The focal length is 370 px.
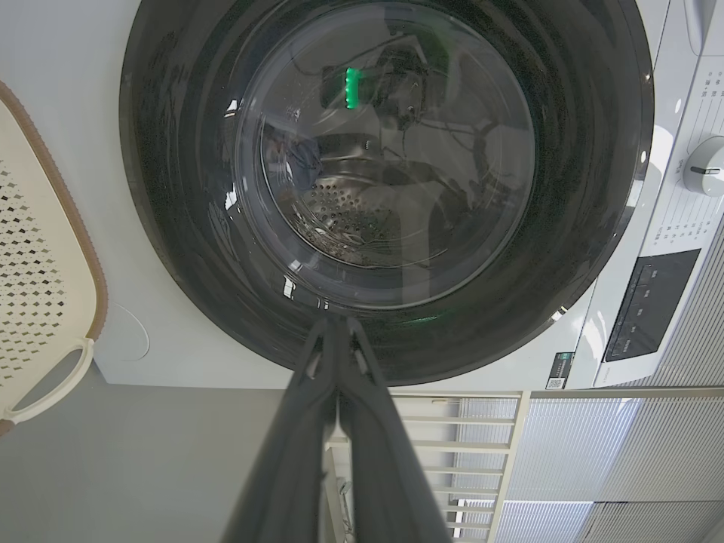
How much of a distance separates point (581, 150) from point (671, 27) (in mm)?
109

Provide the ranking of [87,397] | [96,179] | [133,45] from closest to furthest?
[133,45] < [96,179] < [87,397]

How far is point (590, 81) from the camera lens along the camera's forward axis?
10.36 inches

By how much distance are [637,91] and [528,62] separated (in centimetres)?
8.0

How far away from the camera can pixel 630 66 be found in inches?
9.60

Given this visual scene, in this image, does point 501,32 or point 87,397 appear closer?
point 501,32

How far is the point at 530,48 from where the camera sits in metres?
0.275

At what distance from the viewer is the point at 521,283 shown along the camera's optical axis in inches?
14.12

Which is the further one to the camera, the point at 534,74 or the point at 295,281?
the point at 295,281

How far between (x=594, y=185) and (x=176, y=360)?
512 millimetres

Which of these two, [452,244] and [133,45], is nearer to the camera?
[133,45]

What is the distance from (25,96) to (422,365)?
1.568 ft

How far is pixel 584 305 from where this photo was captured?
39.6 cm

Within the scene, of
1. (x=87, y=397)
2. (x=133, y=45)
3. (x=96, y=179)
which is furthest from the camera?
(x=87, y=397)

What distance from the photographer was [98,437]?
0.519 m

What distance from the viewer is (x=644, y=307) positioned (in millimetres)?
401

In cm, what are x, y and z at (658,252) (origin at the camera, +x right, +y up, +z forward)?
(29.3, 1.9, 36.5)

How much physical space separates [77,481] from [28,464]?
92 millimetres

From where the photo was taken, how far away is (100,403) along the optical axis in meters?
0.526

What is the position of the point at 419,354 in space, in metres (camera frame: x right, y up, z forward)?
(0.061, -0.089, 0.394)

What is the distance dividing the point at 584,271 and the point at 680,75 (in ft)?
0.561

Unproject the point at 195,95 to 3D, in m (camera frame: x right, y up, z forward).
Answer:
(-0.137, 0.145, 0.288)

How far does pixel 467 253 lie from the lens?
0.375 m
